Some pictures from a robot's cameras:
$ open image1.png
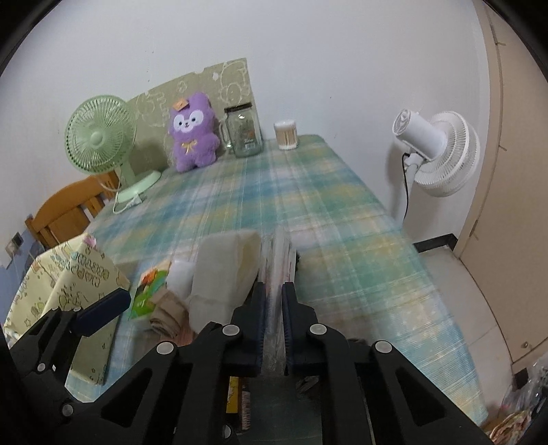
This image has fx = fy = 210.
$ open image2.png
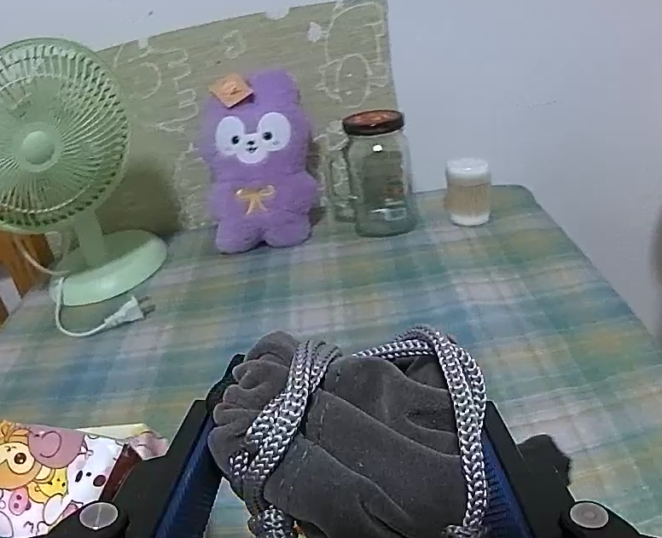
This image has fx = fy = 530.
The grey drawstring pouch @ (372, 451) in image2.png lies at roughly 0.093 meters from the camera.
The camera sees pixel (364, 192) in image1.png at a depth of 0.301 meters.
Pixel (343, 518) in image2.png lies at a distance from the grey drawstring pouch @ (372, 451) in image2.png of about 0.014 meters.
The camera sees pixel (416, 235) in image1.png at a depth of 0.920 meters.
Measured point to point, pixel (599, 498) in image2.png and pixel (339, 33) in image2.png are 0.586 meters apart.
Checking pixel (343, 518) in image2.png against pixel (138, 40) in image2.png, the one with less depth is pixel (343, 518) in image2.png.
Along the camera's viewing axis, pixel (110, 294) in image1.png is 0.121 meters out.
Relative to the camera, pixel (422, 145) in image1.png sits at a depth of 0.432 meters.
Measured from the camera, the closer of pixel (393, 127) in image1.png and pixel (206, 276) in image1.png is pixel (206, 276) in image1.png.
